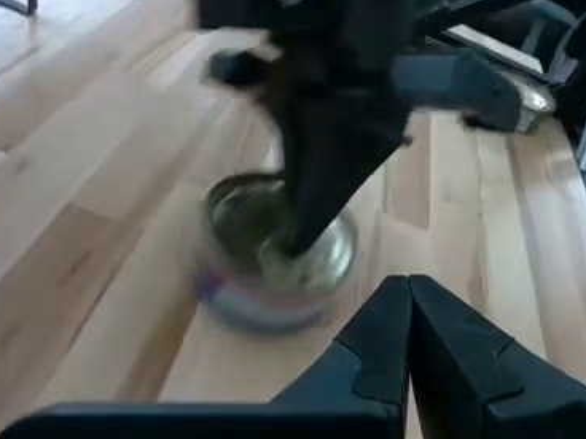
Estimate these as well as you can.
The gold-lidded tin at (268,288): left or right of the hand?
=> left
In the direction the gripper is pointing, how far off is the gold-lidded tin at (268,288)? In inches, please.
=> 5.1 in
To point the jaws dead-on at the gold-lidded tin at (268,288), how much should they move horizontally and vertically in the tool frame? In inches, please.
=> 2.3 in to the left, 2.6 in down
